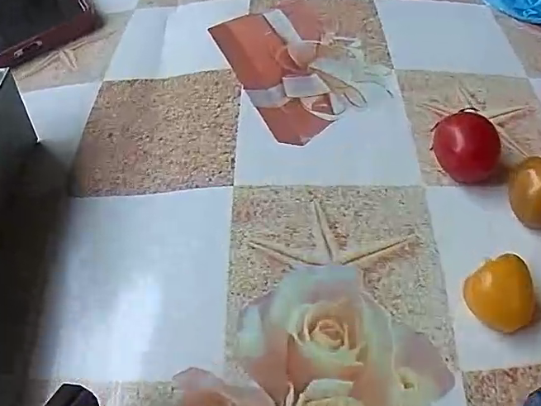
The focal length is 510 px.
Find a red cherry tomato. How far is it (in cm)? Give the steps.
Pixel: (467, 145)
Edge pixels: (451, 115), (483, 179)
Size in the image = sqrt((483 - 451)**2 + (179 - 115)**2) = 72 px
True size ~ 2.4 cm
Distance = focal length * true size / size in the image = 510 * 2.4 / 72 = 17.0 cm
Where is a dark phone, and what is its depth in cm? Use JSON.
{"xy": [22, 7], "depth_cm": 23.4}
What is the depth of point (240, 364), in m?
0.131
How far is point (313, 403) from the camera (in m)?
0.125
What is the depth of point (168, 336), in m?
0.135
